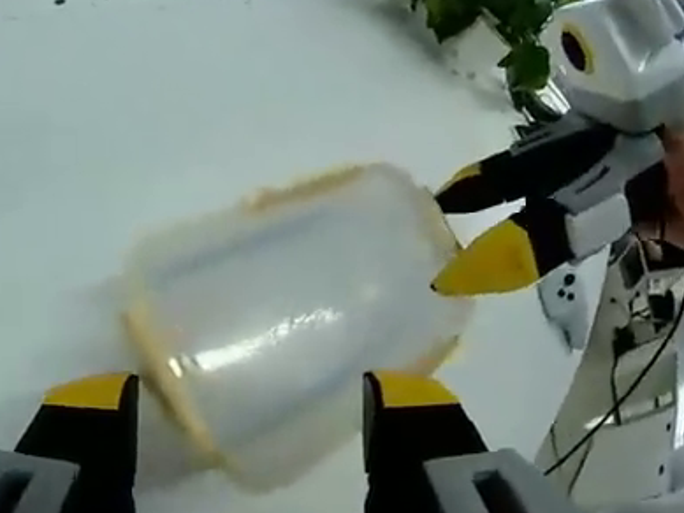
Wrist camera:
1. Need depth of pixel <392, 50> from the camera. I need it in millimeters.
464 mm
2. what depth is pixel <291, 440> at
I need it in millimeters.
195 mm
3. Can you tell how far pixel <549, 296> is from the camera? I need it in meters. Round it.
0.43 m
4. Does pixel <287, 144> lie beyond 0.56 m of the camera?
Nope
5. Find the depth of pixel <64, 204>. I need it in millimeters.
162 mm
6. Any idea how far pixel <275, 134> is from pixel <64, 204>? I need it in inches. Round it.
6 in
